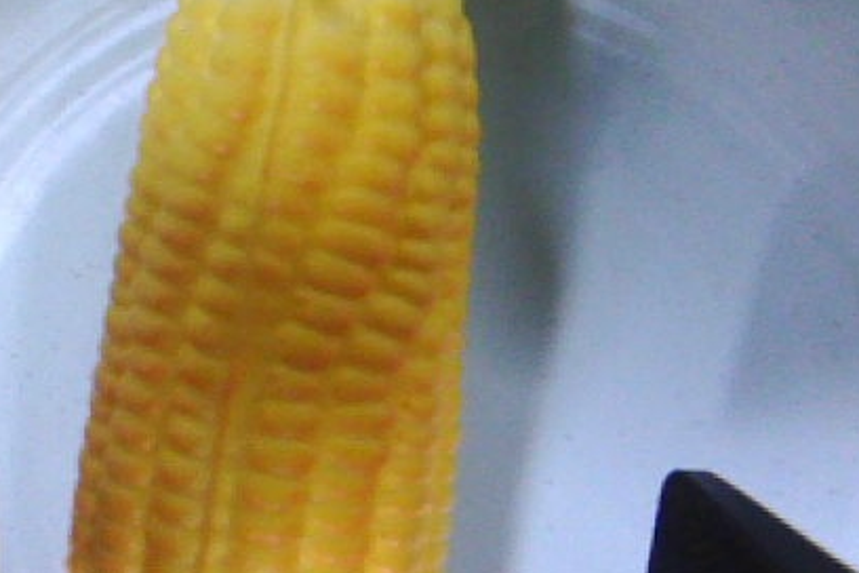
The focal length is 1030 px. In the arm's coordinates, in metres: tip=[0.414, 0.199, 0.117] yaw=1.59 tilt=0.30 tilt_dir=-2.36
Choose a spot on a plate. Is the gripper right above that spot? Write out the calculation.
Plate: pixel (740, 264)
Spot straight below the gripper: (333, 540)
Error right in the image ≈ 0.050 m
Error up in the image ≈ 0.030 m
Image right, in the arm's axes = (cos(yaw), sin(yaw)) = (cos(1.59), sin(1.59)) = (-0.019, 1.000)
Image up, in the arm's axes = (-sin(yaw), cos(yaw)) = (-1.000, -0.019)
Move = error right × image right + error up × image up = 0.050 × (-0.019, 1.000) + 0.030 × (-1.000, -0.019) = (-0.031, 0.049) m
Target = tip + move = (0.414, 0.199) + (-0.031, 0.049) = (0.383, 0.248) m
Length of the move = √((-0.031)² + 0.049²) = 0.058 m
Lined up (within 0.02 m)? 0.058 ≥ 0.02, so no
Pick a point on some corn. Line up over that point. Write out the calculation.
Corn: pixel (262, 504)
Spot straight below the gripper: (333, 540)
Error right in the image ≈ -0.008 m
Error up in the image ≈ 0.006 m
Image right, in the arm's axes = (cos(yaw), sin(yaw)) = (cos(1.59), sin(1.59)) = (-0.019, 1.000)
Image up, in the arm's axes = (-sin(yaw), cos(yaw)) = (-1.000, -0.019)
Move = error right × image right + error up × image up = -0.008 × (-0.019, 1.000) + 0.006 × (-1.000, -0.019) = (-0.006, -0.008) m
Target = tip + move = (0.414, 0.199) + (-0.006, -0.008) = (0.408, 0.191) m
Length of the move = √((-0.006)² + (-0.008)²) = 0.010 m
Lined up to begin with (within 0.02 m)? 0.010 < 0.02, so yes
